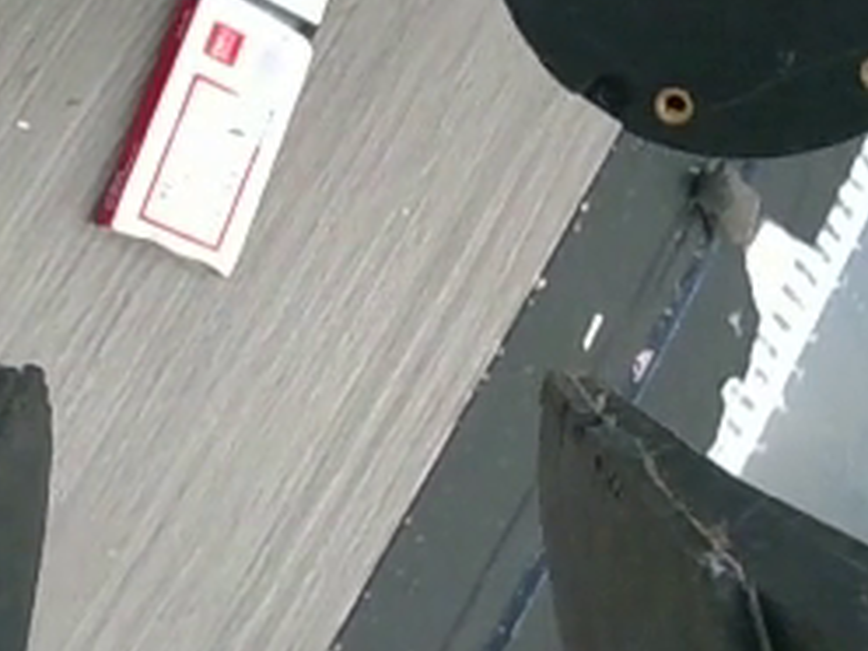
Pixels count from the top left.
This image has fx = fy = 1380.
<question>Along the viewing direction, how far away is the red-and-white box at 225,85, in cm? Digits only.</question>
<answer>37.4</answer>
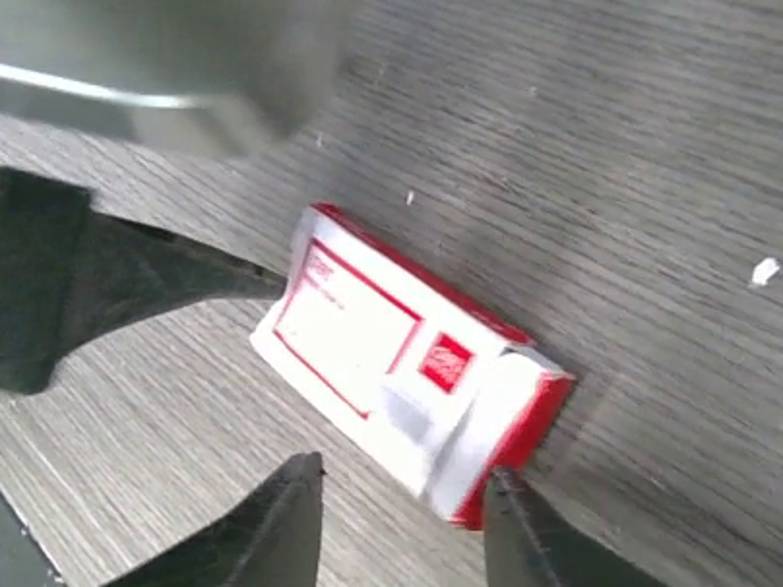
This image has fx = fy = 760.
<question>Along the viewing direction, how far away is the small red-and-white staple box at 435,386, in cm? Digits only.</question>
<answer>15.8</answer>
